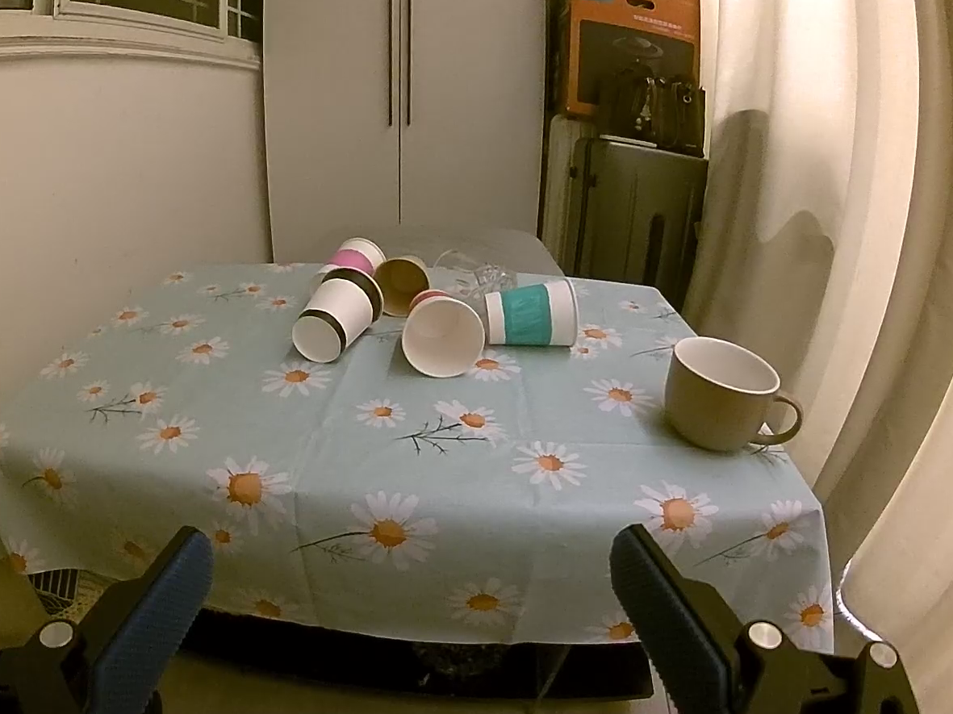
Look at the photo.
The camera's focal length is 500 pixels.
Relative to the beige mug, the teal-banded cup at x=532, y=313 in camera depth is farther.
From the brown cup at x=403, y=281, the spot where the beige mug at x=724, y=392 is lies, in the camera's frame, 0.244 metres to the right, 0.133 metres down and 0.256 metres back.
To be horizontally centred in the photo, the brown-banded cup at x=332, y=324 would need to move right.
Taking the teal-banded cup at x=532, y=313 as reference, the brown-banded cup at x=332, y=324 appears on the left side in the photo.
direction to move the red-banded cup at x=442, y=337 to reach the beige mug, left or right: right
